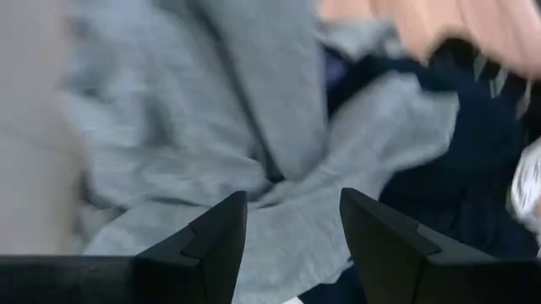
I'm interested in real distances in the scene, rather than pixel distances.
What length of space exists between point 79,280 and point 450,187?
21.1cm

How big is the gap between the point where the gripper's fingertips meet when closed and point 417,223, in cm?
4.6

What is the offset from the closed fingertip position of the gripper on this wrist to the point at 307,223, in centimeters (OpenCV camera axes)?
(1.0, 2.1, 5.0)

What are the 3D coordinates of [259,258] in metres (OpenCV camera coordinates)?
(-0.008, 0.062, 0.163)

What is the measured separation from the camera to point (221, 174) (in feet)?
0.559

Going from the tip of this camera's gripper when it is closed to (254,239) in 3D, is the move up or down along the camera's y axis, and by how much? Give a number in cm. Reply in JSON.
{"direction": "down", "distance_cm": 3.1}

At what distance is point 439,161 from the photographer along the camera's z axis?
0.181m

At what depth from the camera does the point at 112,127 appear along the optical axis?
0.563ft

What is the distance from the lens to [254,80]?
16.1 cm

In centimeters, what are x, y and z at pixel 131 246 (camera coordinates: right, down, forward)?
(-9.3, 6.0, 18.0)

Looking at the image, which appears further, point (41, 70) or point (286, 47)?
point (41, 70)

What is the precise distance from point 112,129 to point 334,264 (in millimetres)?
159

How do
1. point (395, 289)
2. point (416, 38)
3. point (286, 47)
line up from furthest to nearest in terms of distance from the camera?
point (416, 38)
point (286, 47)
point (395, 289)

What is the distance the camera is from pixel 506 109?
7.04 inches

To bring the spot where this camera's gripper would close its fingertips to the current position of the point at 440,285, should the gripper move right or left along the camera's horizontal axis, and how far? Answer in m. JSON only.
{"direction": "right", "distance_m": 0.023}

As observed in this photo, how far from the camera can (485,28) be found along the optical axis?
9.85 inches

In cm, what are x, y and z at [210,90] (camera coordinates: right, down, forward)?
(-3.9, -4.0, 17.0)

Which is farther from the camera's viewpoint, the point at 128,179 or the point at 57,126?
the point at 57,126

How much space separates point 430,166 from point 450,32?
0.154 m

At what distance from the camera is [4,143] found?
18.3 centimetres

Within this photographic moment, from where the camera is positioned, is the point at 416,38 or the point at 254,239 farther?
the point at 416,38

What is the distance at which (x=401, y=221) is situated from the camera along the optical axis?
0.244 feet

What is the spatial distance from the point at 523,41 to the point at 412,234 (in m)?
0.284

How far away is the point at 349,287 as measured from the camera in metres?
0.176

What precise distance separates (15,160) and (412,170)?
0.274m

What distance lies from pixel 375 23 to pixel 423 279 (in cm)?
22.7

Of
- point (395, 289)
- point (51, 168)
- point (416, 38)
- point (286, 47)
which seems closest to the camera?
point (395, 289)
